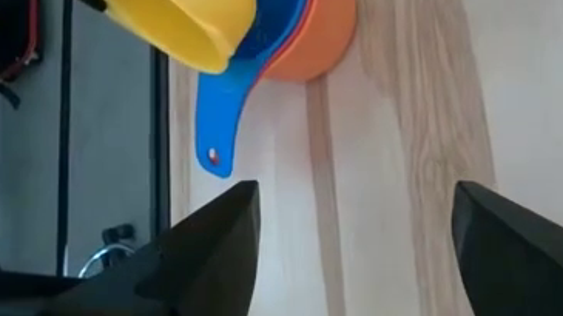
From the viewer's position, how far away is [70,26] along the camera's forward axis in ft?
6.061

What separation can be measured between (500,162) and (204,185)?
19.7cm

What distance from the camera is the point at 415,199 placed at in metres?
0.258

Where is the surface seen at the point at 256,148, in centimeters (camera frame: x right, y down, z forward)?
(-1.5, -0.6, 32.6)

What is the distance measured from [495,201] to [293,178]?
0.216m

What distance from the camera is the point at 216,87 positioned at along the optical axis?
27.8cm

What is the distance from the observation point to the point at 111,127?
1635 millimetres

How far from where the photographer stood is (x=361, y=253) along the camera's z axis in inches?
10.83

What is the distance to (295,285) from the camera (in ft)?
0.984

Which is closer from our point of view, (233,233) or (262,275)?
(233,233)

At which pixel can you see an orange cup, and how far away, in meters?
(330, 14), 0.261 meters

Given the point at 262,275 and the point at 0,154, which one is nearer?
the point at 262,275

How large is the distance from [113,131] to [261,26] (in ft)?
4.755

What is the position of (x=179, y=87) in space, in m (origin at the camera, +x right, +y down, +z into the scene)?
(-0.075, -0.053, 0.374)

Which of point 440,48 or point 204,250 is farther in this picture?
point 440,48

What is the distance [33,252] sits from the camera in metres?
1.853

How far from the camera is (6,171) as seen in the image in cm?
203.0

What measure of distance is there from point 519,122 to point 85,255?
1.635 m
